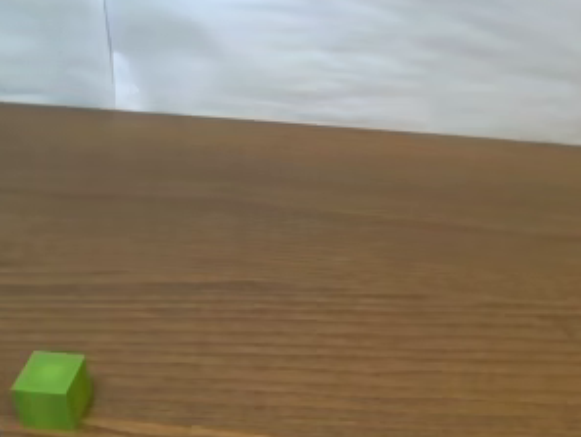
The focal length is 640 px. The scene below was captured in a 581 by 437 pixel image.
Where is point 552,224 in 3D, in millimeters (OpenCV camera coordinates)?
(204, 5, 491)

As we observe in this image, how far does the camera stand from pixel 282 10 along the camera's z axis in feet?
1.934

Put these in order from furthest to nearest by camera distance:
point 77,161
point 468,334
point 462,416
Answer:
point 77,161, point 468,334, point 462,416

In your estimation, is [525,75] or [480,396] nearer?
[480,396]

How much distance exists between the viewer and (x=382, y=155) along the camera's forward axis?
58.7 centimetres

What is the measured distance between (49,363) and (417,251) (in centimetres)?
25.4

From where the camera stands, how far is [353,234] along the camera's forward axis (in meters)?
0.471

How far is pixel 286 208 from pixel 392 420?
21.7 cm

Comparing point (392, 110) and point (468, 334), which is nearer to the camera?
point (468, 334)

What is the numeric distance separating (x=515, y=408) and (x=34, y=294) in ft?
0.954

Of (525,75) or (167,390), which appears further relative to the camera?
(525,75)

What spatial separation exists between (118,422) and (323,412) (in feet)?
0.335

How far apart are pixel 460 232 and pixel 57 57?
420 mm

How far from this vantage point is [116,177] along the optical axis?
53.3 cm

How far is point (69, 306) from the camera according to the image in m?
0.391

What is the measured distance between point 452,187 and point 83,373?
34.3cm

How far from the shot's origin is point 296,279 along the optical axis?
1.381 ft

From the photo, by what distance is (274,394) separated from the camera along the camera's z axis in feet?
1.088

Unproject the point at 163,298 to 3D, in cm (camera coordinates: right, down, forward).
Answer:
(-7.8, 5.0, 39.9)

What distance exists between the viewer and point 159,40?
2.020 feet

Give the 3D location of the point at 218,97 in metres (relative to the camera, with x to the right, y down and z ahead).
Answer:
(-0.070, -0.118, 0.638)

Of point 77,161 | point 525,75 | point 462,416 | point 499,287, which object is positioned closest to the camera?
point 462,416

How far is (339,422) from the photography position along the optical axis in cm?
31.7
